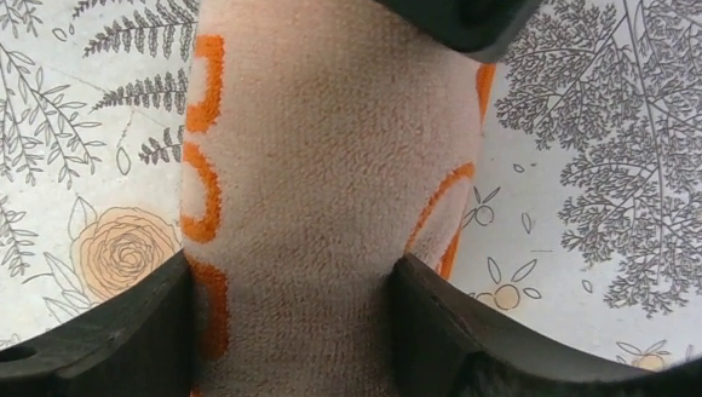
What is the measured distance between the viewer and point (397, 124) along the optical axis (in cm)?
11.8

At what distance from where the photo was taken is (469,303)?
104mm

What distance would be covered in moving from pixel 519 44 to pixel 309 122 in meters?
0.10

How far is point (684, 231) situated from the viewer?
194 millimetres

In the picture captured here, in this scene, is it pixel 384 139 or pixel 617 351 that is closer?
pixel 384 139

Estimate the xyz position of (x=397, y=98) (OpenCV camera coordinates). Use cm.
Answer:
(1.0, -2.2, 11.6)

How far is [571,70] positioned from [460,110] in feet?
0.24

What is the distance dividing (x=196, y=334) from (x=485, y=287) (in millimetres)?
107

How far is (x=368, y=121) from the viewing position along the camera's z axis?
0.12 meters

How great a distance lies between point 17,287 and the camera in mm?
179

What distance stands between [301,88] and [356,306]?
5.3 cm

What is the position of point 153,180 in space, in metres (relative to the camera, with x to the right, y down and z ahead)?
(-0.069, -0.006, 0.175)

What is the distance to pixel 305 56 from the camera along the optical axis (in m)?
0.11

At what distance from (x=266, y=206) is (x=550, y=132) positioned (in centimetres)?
11.0

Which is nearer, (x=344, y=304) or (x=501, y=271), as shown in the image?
(x=344, y=304)

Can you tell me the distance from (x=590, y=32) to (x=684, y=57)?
33 mm

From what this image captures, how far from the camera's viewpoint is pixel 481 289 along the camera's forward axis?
193 millimetres

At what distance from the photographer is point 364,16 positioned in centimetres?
11.0

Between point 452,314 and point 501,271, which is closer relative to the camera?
point 452,314

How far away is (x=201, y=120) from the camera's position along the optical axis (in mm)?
117

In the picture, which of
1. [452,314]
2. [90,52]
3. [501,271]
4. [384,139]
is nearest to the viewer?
[452,314]

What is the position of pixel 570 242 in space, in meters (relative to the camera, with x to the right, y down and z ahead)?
(0.076, 0.015, 0.191)

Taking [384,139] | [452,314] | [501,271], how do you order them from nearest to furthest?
[452,314]
[384,139]
[501,271]
